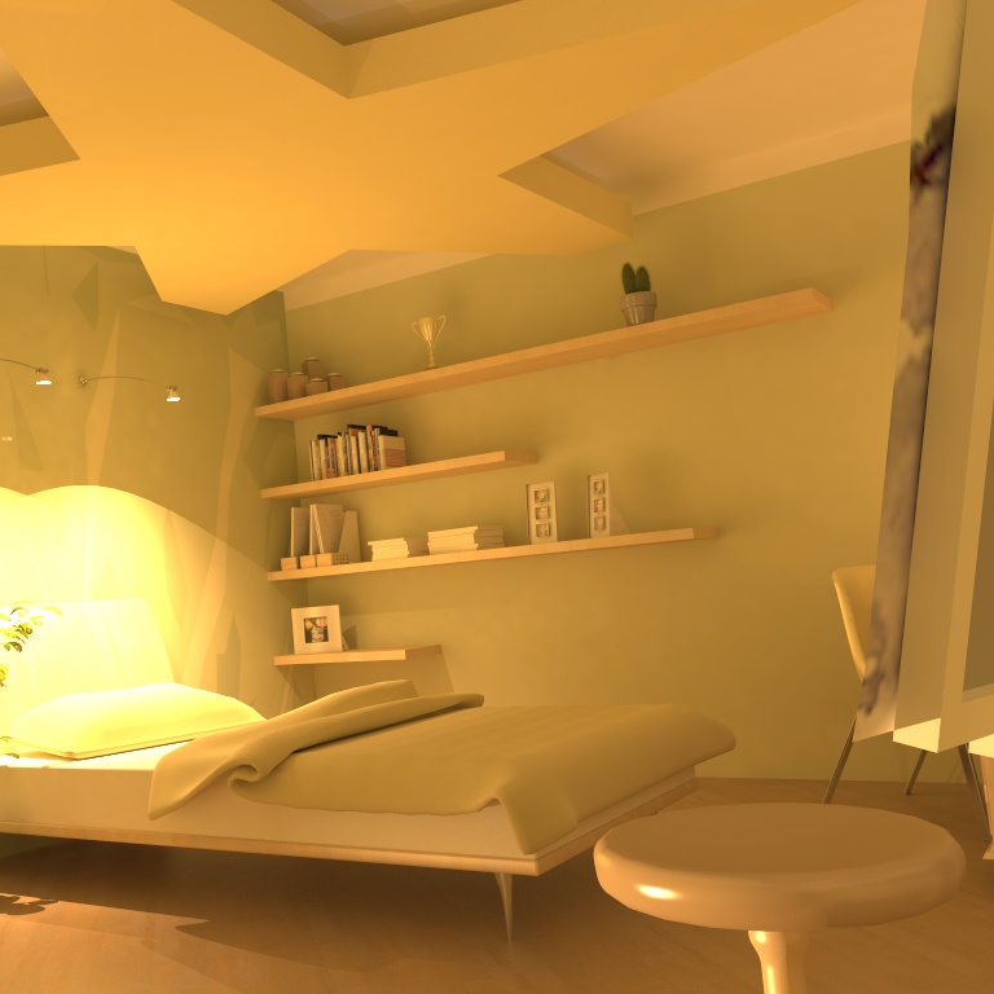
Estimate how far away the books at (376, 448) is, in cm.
532.3
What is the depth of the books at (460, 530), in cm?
503.5
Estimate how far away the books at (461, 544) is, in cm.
502.1
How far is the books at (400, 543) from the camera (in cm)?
522.4
